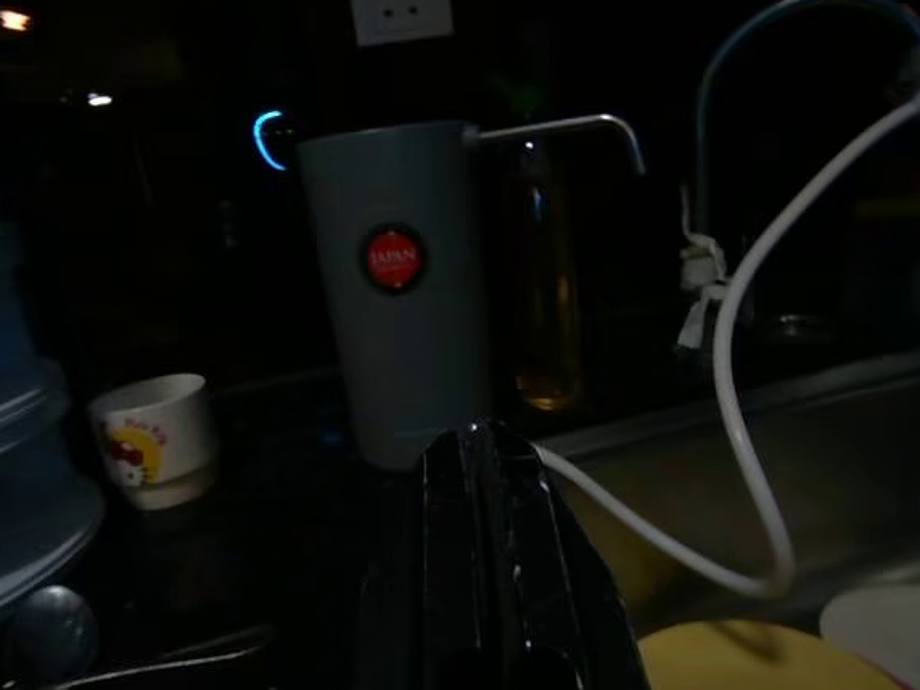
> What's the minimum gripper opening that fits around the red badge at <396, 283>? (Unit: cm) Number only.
3.7
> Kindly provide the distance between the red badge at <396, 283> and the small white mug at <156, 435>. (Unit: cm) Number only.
19.7
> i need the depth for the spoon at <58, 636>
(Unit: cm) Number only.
33.4
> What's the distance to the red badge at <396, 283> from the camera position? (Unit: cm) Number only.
43.0
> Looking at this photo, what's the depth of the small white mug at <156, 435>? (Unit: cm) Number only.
44.7
